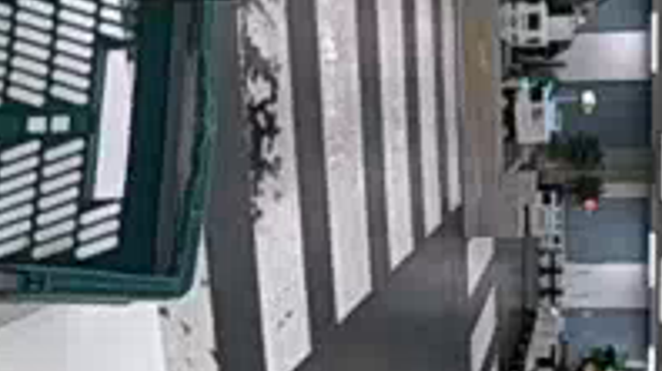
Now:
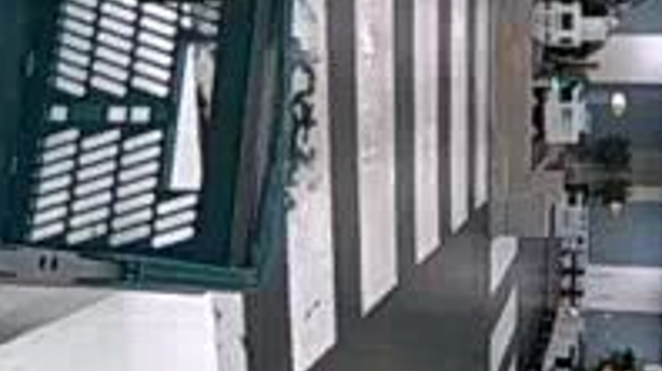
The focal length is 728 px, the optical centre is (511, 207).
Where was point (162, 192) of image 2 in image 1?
[84, 202]
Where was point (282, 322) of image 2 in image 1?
[254, 333]
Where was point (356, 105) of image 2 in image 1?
[321, 111]
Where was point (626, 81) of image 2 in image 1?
[595, 79]
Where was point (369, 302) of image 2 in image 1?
[343, 309]
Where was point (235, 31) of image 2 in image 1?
[154, 37]
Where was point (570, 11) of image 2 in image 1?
[536, 11]
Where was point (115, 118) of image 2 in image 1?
[34, 128]
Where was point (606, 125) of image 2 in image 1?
[577, 123]
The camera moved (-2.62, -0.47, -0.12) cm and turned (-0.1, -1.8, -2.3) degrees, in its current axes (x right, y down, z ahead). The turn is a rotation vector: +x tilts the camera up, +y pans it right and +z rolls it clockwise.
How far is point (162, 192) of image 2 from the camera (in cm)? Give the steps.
Match in image 1: (84, 202)
Lens distortion: small
Corrected for the turn = (84, 202) rotated by (0.1, 1.8, 2.3) degrees = (115, 184)
Disparity in x = 115 - 162 = -47 px
Pixels from centre = 115 - 511 = -396 px
Depth = (focal length · move right - pixels from centre · move ahead) / disparity = (728 · (-2.62) - (-396) · (-0.12)) / (-47) = (-1907.36 - 47.52) / (-47) = -1954.88 / (-47) = 41.6 cm
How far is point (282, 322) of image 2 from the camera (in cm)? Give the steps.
Match in image 1: (254, 333)
Lens distortion: small
Corrected for the turn = (254, 333) rotated by (0.1, 1.8, 2.3) degrees = (275, 321)
Disparity in x = 275 - 282 = -7 px, too small to triangulate
Depth ≈ 249.4 cm
